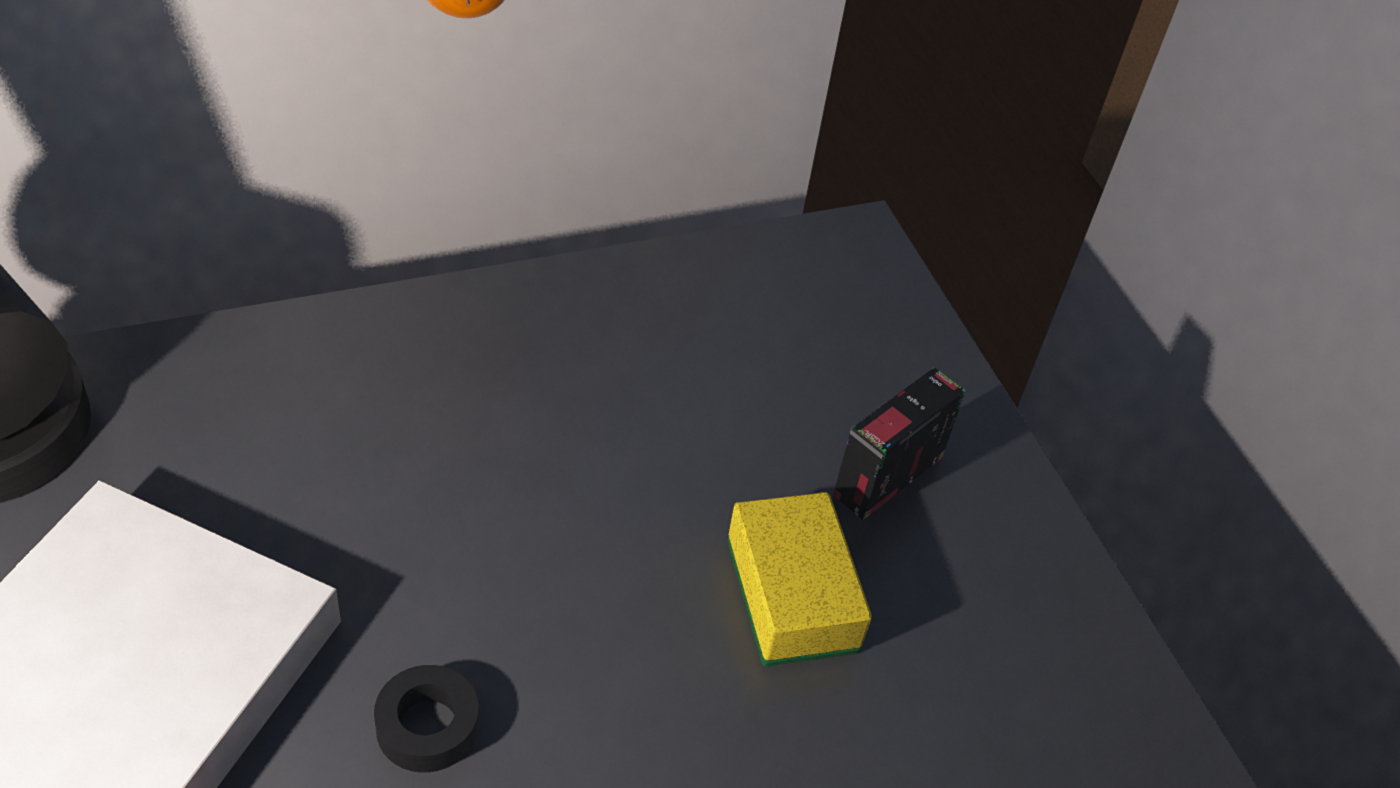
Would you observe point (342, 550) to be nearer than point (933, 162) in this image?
Yes

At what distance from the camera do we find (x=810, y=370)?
104.7cm

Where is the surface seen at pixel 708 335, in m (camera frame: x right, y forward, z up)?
(0.006, 1.059, 0.042)

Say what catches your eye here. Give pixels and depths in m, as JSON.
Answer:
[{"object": "box", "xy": [898, 442], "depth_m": 0.918}]

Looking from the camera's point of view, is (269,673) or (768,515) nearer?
(269,673)

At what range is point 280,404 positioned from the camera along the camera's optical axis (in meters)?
0.98

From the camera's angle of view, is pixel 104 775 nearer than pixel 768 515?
Yes

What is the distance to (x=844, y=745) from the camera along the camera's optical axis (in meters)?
0.85

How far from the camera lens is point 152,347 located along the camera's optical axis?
999 mm

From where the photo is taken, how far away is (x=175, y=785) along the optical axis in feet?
2.48

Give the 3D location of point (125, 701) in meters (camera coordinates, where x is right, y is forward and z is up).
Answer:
(-0.305, 0.786, -0.163)

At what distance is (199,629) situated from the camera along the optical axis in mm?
819

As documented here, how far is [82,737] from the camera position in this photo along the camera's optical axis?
770 millimetres

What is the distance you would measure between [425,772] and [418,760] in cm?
1.4

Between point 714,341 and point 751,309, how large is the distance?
0.146 ft

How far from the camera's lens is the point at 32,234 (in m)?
1.10

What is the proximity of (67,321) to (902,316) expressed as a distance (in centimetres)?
65.7

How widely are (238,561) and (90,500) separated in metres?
0.10
